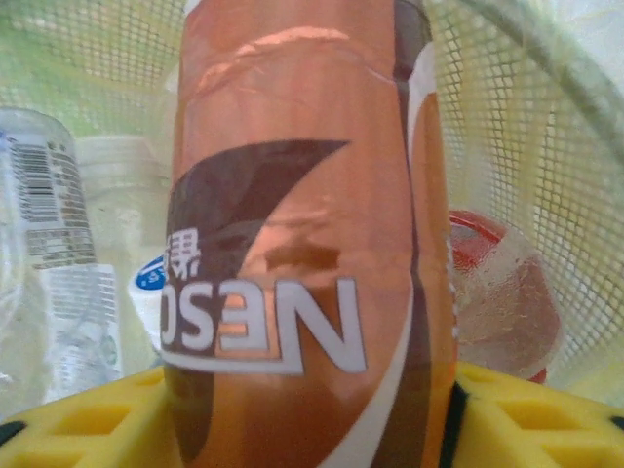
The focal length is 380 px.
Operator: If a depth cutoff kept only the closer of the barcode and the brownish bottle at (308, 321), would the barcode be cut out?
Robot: Yes
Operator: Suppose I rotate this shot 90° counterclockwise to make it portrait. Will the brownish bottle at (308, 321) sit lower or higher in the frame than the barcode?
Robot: Higher
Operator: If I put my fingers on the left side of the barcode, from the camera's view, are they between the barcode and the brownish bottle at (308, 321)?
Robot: No
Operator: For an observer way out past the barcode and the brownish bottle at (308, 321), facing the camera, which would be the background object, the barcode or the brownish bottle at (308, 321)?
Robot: The brownish bottle
